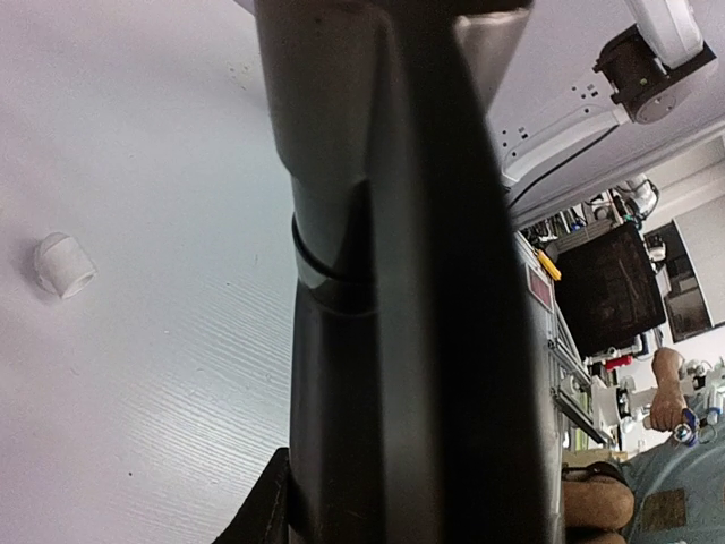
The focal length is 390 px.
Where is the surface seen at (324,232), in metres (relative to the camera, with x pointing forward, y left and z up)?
(0.066, 0.005, 0.006)

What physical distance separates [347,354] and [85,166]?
33.4cm

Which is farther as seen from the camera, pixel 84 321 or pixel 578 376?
pixel 578 376

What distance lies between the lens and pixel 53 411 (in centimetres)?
20.6

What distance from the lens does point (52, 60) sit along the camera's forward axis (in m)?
0.278

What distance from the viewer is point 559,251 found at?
1511 millimetres

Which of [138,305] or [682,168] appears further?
[682,168]

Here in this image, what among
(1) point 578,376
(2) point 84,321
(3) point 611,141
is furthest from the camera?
(1) point 578,376

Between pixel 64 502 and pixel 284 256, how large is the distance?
0.315 meters

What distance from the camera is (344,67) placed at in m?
0.045

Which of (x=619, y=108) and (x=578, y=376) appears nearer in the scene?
(x=619, y=108)

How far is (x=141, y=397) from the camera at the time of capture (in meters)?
0.258

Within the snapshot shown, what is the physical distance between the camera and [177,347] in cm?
29.4

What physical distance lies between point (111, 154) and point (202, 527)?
337mm

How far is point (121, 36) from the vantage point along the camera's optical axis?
34.5 cm

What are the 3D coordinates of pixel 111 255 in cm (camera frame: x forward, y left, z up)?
(27.9, 20.1, 0.8)

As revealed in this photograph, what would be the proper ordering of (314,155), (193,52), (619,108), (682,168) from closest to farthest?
(314,155) < (619,108) < (193,52) < (682,168)

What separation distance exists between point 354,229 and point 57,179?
33.0 centimetres

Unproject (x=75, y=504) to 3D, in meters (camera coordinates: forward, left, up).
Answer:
(0.189, 0.199, -0.172)

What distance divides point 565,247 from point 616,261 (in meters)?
0.242

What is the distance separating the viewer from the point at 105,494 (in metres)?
0.208

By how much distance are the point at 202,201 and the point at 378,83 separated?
352mm

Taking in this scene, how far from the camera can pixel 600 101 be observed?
0.343 m
